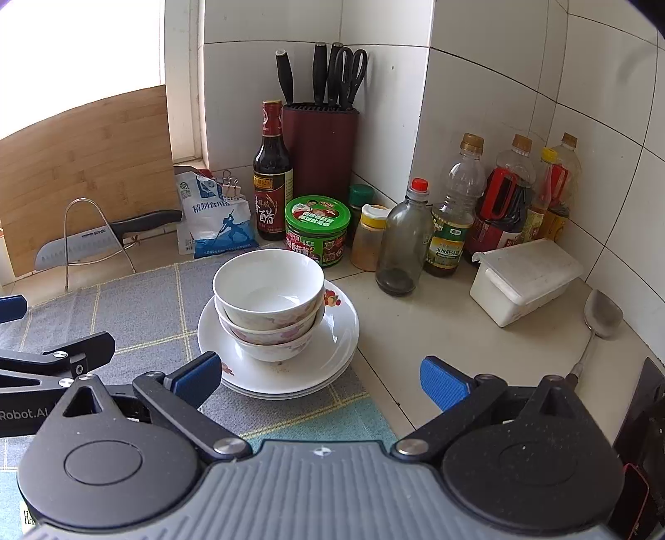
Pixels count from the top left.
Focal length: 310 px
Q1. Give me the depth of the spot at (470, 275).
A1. It's 50.6 cm away.

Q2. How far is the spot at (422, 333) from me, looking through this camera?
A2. The spot at (422, 333) sits about 39.8 cm away.

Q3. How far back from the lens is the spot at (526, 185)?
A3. It's 42.2 cm away.

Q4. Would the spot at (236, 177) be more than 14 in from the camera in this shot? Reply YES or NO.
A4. YES

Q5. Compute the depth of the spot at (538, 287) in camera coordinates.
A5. 36.6 cm from the camera.

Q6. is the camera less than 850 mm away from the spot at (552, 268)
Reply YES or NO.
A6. YES

